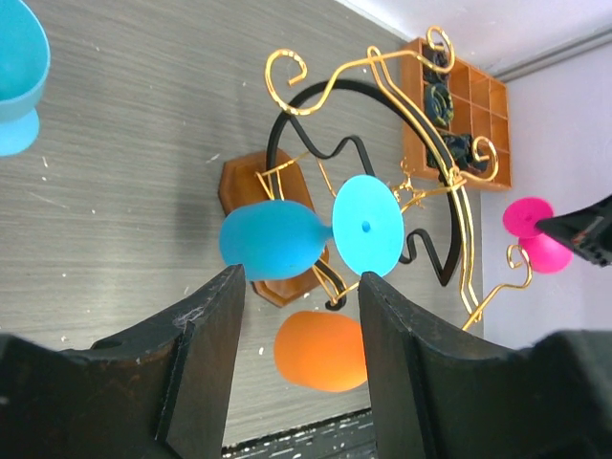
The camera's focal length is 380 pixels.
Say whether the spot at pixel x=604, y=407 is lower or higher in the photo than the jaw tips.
lower
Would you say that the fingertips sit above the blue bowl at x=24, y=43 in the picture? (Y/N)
N
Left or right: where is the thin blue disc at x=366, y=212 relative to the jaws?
right
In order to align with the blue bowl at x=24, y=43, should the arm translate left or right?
left
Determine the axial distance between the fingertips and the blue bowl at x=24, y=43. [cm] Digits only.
20.2
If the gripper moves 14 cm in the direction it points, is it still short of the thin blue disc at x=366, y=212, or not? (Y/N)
N
